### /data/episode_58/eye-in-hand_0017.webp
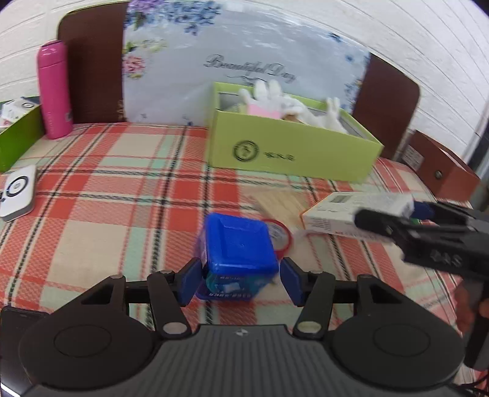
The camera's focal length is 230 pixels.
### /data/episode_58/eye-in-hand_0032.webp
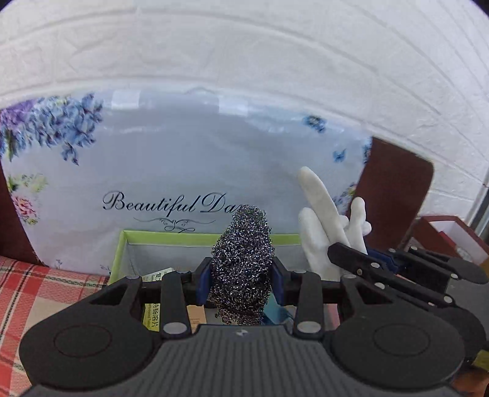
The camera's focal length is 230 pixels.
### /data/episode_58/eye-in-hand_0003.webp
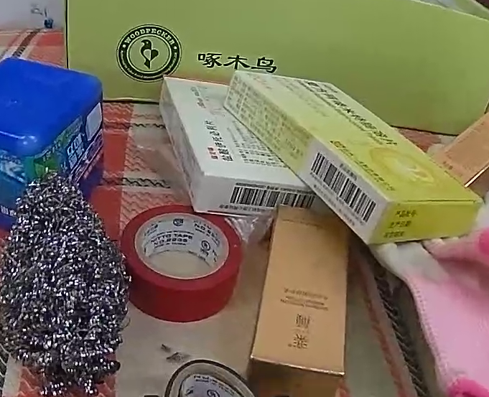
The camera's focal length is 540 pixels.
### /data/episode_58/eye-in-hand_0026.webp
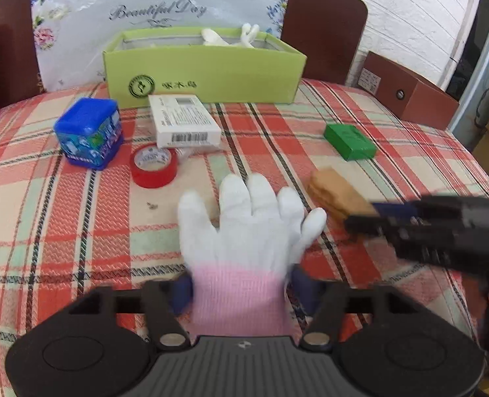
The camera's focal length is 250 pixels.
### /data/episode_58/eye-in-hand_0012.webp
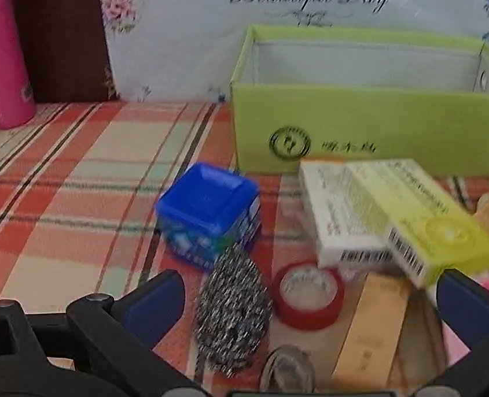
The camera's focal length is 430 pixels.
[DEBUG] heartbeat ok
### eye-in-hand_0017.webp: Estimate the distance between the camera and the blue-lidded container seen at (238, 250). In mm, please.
150

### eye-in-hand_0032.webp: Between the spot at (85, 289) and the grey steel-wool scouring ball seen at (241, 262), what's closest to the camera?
grey steel-wool scouring ball seen at (241, 262)

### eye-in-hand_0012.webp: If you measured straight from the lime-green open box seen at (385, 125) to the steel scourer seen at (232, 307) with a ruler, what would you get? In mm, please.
200

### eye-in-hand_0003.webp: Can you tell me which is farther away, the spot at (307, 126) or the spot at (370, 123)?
spot at (370, 123)

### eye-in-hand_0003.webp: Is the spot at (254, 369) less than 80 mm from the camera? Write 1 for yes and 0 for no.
0

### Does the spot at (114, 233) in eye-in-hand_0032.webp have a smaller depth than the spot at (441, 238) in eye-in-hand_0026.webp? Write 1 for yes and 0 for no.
0

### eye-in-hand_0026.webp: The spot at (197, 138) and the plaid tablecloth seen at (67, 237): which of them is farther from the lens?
spot at (197, 138)

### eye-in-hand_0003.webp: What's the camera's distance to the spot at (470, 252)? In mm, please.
192

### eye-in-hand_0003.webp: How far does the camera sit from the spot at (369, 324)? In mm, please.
206

